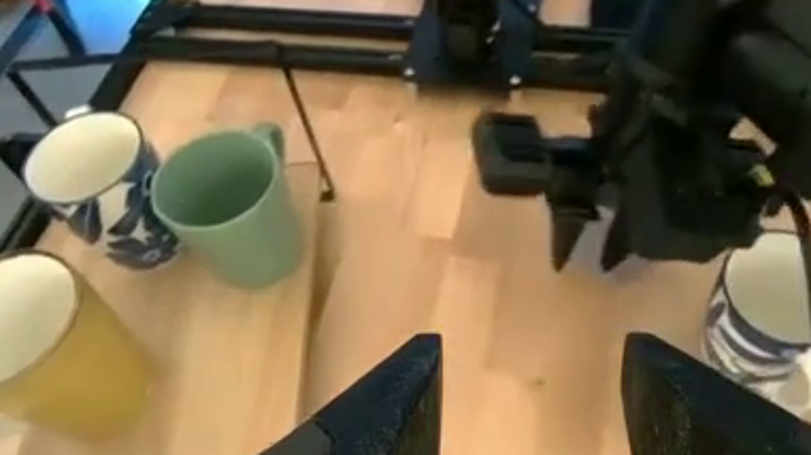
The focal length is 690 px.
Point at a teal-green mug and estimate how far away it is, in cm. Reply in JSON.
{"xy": [220, 188], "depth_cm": 51.2}
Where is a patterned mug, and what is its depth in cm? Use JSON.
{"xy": [88, 169], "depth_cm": 48.1}
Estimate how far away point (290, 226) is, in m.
0.518
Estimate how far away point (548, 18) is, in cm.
74.3
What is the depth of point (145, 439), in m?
0.476
